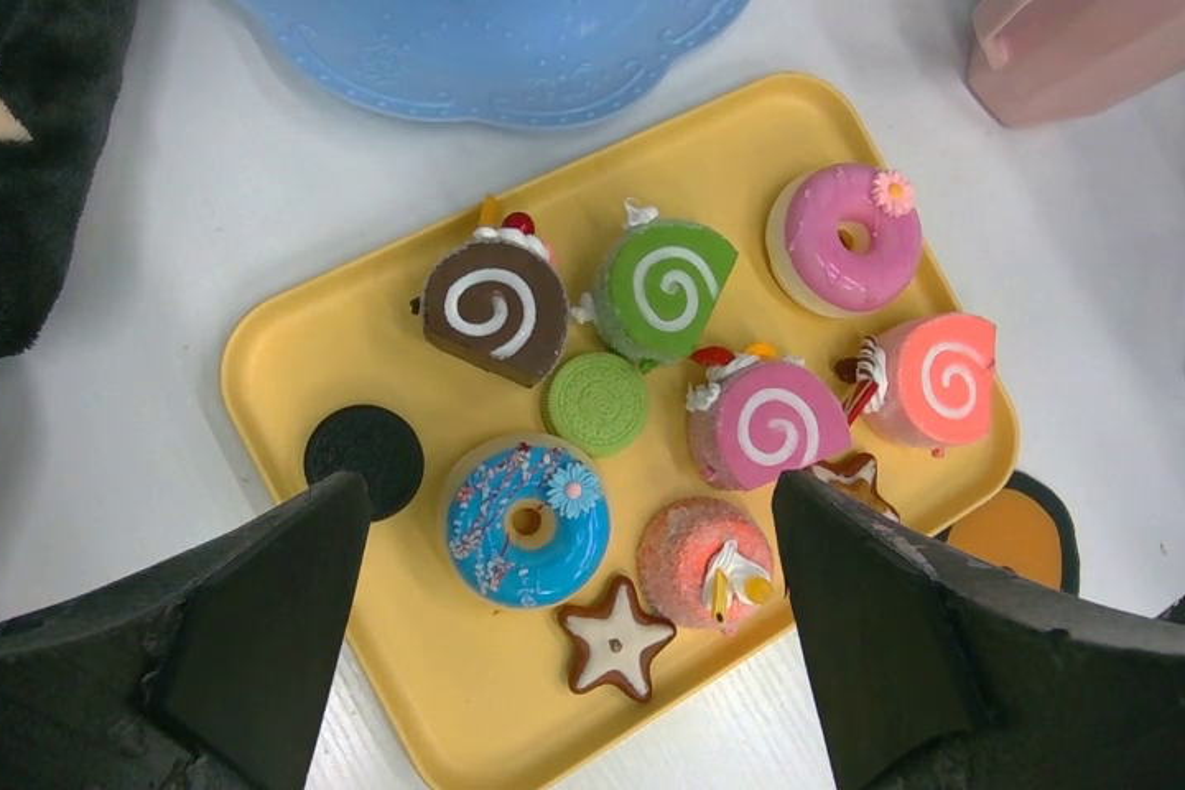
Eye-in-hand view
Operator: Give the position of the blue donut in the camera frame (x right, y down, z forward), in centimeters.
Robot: (-1.8, 3.0, 26.7)
